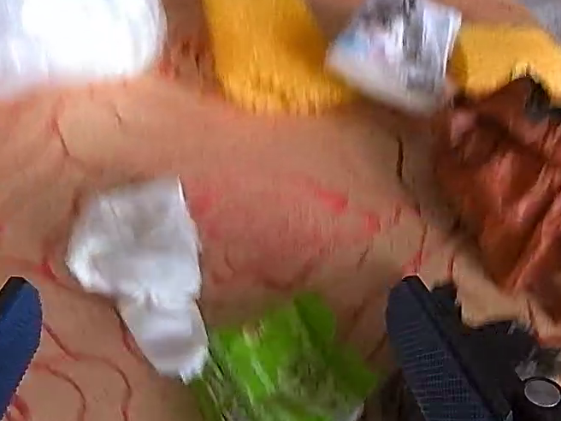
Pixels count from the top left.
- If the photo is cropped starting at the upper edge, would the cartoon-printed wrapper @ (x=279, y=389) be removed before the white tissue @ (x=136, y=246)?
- No
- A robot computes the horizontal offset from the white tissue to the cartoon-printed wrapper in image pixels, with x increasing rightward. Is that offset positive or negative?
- Positive
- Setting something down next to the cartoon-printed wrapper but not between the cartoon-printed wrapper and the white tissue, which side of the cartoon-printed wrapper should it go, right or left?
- Right
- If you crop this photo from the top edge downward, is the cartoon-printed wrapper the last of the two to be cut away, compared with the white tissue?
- Yes
